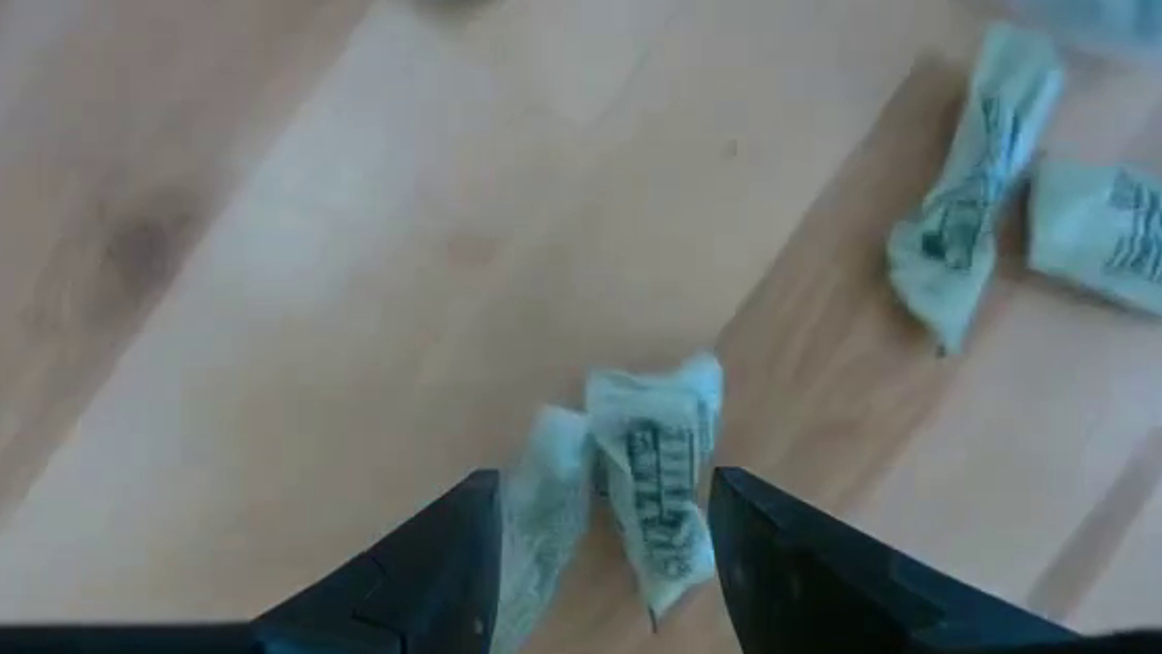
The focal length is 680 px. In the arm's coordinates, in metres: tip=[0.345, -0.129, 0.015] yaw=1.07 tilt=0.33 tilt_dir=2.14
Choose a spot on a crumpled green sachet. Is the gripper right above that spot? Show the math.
Crumpled green sachet: at (646, 480)
Where the gripper would land: (597, 483)
Gap right in the picture ≈ 0.008 m
Gap up in the picture ≈ 0.001 m
Picture right, in the arm's axes = (cos(yaw), sin(yaw)) = (cos(1.07), sin(1.07)) = (0.480, 0.877)
Picture up, in the arm's axes = (-sin(yaw), cos(yaw)) = (-0.877, 0.480)
Move = gap right · picture right + gap up · picture up = 0.008 · (0.480, 0.877) + 0.001 · (-0.877, 0.480) = (0.003, 0.007) m
Target = tip + move = (0.345, -0.129) + (0.003, 0.007) = (0.348, -0.122) m
Length of the move = √(0.003² + 0.007²) = 0.008 m
Lined up (within 0.02 m)? 0.008 < 0.02, so yes
